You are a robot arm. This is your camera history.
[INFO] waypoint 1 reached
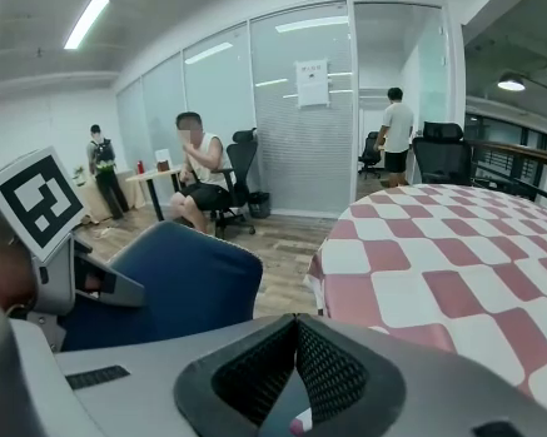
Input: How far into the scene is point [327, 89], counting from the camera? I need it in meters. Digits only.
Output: 1.63
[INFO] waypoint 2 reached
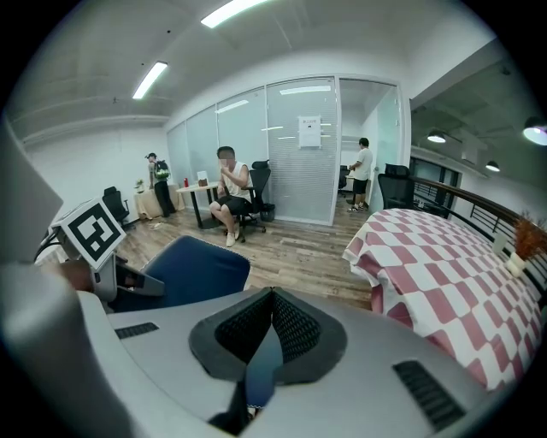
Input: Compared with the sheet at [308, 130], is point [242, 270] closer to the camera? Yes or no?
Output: yes
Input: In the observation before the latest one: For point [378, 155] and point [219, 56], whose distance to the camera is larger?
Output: point [378, 155]
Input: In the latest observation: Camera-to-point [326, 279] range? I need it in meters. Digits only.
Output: 1.12
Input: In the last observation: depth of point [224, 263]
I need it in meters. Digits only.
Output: 0.36
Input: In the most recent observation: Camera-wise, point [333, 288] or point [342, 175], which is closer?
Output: point [333, 288]
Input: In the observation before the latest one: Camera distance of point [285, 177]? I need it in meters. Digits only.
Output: 2.22
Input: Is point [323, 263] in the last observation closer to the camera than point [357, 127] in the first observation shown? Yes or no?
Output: yes
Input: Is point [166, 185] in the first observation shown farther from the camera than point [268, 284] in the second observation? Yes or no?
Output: yes
